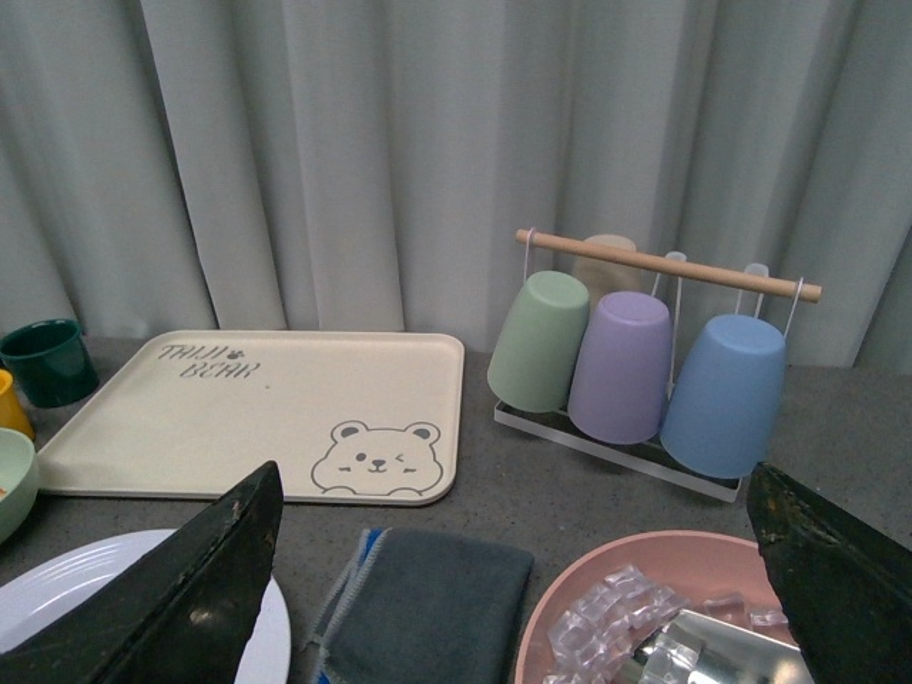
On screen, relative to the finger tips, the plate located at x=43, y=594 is lower.
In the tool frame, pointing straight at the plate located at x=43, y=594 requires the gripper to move down.
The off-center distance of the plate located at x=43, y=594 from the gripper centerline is 29.5 centimeters left.
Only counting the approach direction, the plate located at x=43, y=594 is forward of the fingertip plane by 17.5 centimeters.
